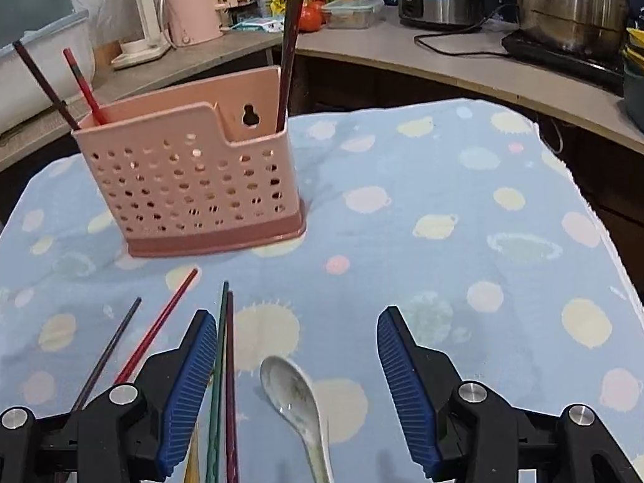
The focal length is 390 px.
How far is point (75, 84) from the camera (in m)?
0.690
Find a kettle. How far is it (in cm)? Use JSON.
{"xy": [129, 19], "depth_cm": 84.4}
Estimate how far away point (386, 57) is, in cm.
72.5
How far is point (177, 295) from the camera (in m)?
0.328
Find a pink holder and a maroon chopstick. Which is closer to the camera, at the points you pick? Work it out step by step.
Pink holder: at (188, 172), depth ≈ 31.3 cm
Maroon chopstick: at (21, 50), depth ≈ 21.8 cm
Compare the depths: 21.8 < 31.3
Answer: maroon chopstick
